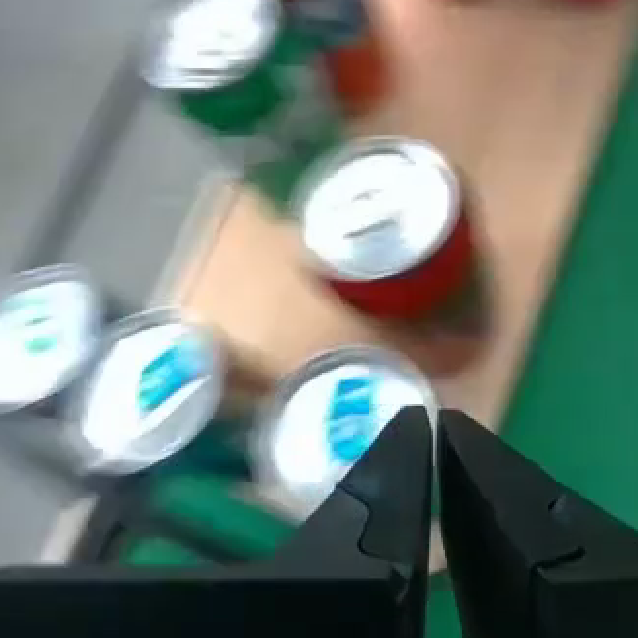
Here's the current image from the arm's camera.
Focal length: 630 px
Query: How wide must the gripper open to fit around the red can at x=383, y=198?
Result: It's about 2.2 in across.
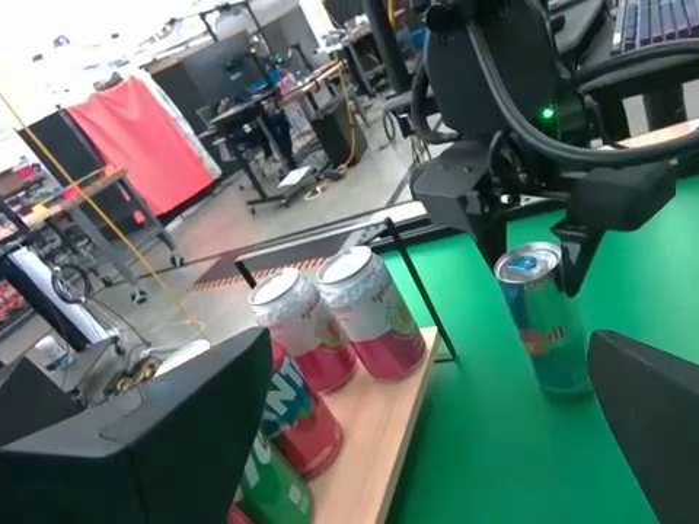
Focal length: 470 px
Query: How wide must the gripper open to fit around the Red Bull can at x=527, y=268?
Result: It's about 1.9 in across.
